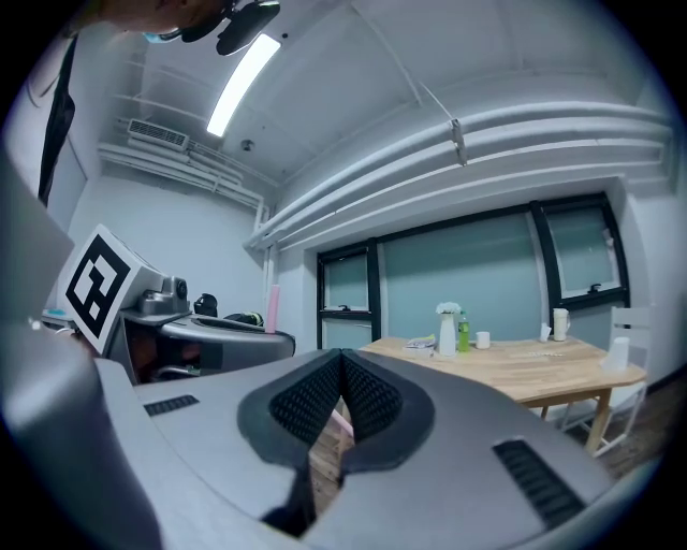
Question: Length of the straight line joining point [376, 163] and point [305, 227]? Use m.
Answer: I'd say 1.26 meters.

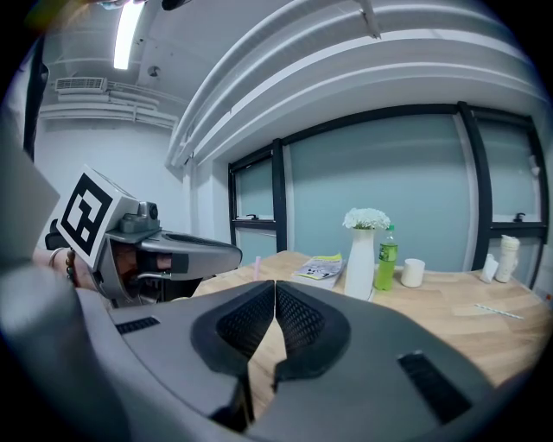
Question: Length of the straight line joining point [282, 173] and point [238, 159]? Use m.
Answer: I'd say 0.79 meters.

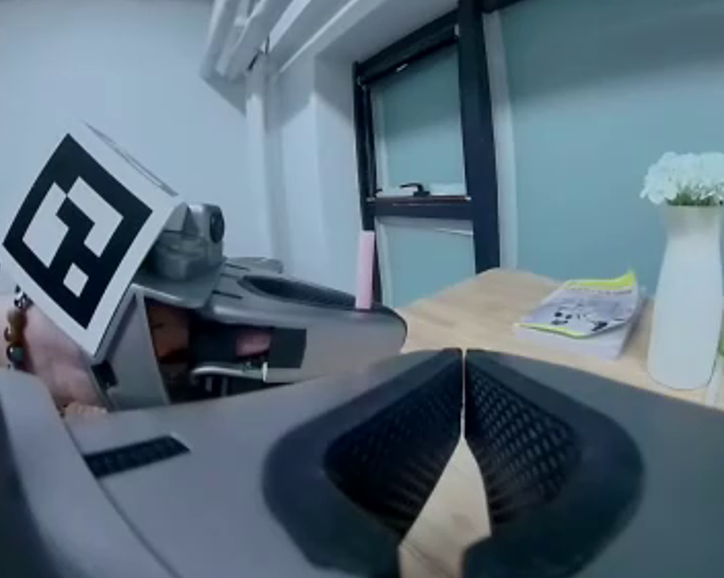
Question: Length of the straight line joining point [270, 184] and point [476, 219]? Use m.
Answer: I'd say 1.59 meters.

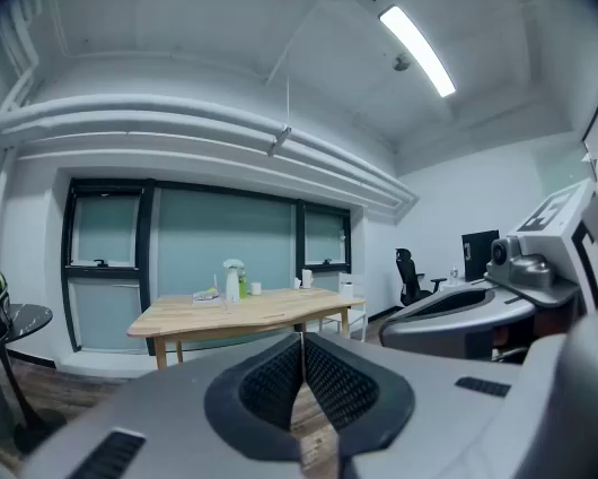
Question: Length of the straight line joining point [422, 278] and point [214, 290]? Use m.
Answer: I'd say 2.86 meters.

